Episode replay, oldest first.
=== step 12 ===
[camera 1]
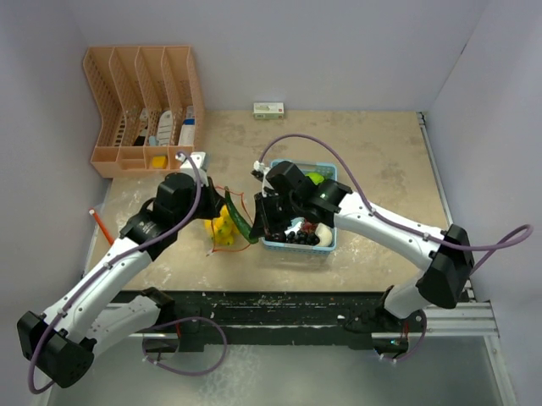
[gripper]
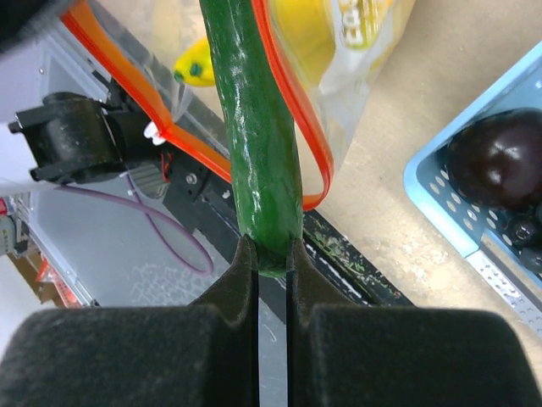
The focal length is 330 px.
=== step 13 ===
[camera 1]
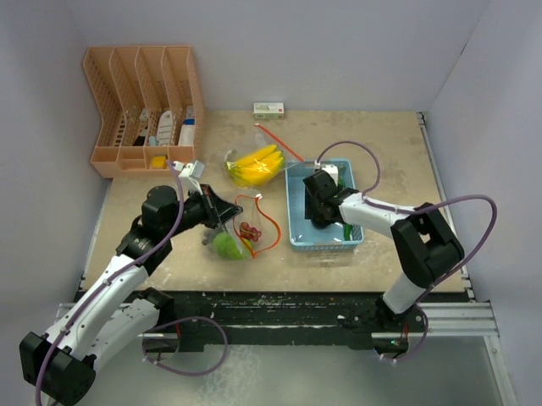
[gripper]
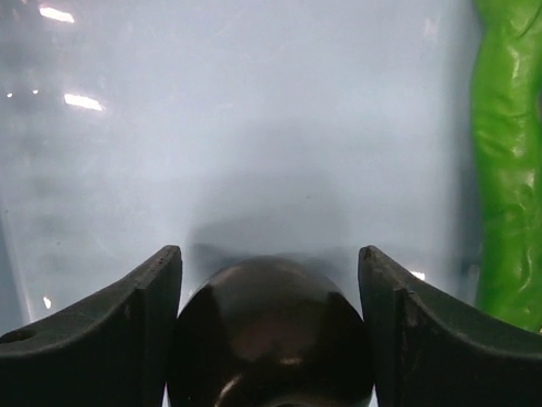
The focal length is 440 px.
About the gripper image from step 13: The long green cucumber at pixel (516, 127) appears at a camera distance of 13 cm.
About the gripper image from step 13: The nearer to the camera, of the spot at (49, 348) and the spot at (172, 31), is the spot at (49, 348).
